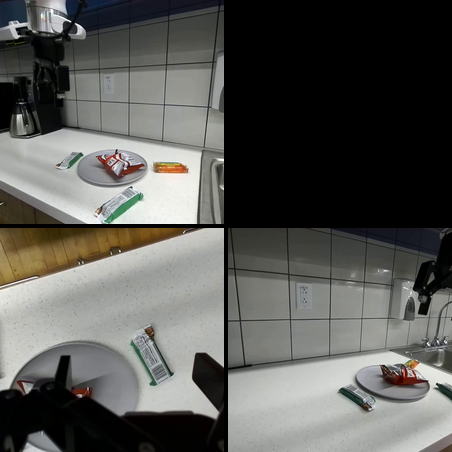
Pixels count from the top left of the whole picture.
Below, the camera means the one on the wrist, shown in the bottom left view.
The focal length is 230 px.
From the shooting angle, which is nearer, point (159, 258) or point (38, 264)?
point (159, 258)

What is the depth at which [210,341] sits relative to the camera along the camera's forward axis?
504mm

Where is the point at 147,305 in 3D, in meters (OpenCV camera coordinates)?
(0.066, -0.067, 0.439)

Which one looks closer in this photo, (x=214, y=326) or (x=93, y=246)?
(x=214, y=326)

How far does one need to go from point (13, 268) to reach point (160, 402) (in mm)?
1013

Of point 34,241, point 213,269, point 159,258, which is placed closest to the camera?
point 159,258

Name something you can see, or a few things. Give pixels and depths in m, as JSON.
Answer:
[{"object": "green-wrapped bar", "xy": [152, 355], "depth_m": 0.455}]

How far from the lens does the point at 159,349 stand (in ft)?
1.577

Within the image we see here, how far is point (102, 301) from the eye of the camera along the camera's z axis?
0.415 metres

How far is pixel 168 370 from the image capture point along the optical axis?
0.478 m

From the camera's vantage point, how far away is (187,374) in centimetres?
52.0

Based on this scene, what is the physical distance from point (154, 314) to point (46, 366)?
23.1 cm

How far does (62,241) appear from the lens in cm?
115.1

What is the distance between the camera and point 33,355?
41.7 cm

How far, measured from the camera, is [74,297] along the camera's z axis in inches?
15.70

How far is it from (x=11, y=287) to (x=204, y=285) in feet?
1.168

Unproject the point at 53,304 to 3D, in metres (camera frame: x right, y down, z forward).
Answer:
(-0.104, -0.064, 0.394)

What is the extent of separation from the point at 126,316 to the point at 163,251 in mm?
132
